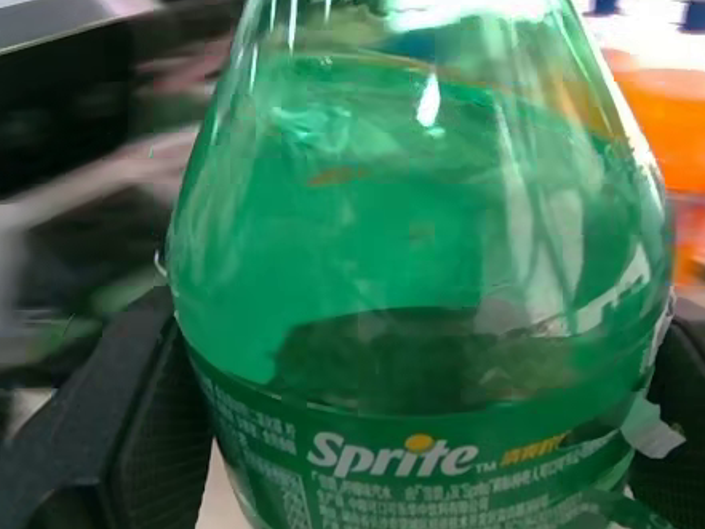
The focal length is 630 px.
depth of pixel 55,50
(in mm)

108 mm

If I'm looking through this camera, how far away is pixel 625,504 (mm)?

74 mm

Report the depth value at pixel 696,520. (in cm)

6.9 cm

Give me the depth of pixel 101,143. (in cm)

12.6 cm

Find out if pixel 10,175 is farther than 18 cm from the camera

No

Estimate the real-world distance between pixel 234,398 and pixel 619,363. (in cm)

3.9 cm

